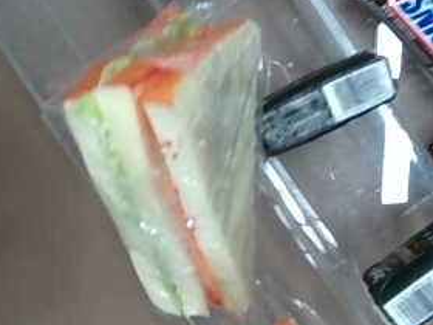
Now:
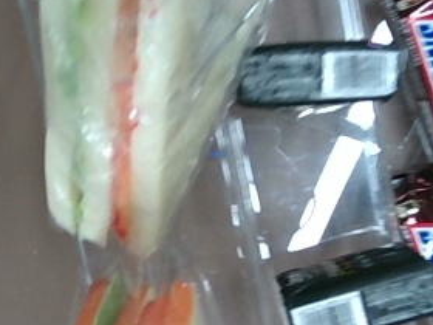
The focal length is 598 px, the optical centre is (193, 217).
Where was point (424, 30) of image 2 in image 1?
[406, 7]
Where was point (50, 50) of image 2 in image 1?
[109, 201]
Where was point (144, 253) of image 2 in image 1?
[242, 309]
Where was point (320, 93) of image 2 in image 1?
[334, 119]
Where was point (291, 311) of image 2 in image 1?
[384, 307]
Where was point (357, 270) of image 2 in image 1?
[427, 249]
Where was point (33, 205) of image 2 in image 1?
[135, 286]
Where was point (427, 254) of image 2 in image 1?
out of view
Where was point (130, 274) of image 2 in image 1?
out of view
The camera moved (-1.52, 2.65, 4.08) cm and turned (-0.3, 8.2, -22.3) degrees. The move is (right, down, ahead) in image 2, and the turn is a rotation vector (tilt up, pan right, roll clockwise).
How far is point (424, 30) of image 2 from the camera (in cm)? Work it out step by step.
In image 1: (406, 7)
Lens distortion: small
Without the rotation = (406, 7) rotated by (0.3, -8.2, 22.3) degrees = (376, 90)
Shift in y = 90 − 30 = 60 px
Pixels from centre = 90 − 217 = -127 px
Depth = (focal length × move down − pixels from centre × move ahead) / shift = (598 × 2.65 − (-127) × 4.08) / 60 = (1584.7 − (-518.16)) / 60 = 2102.86 / 60 = 35.0 cm
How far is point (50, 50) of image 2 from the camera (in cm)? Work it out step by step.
In image 1: (109, 201)
Lens distortion: small
Without the rotation = (109, 201) rotated by (0.3, -8.2, 22.3) degrees = (35, 149)
Shift in y = 149 − 50 = 99 px
Pixels from centre = 149 − 217 = -68 px
Depth = (focal length × move down − pixels from centre × move ahead) / shift = (598 × 2.65 − (-68) × 4.08) / 99 = (1584.7 − (-277.44)) / 99 = 1862.14 / 99 = 18.8 cm
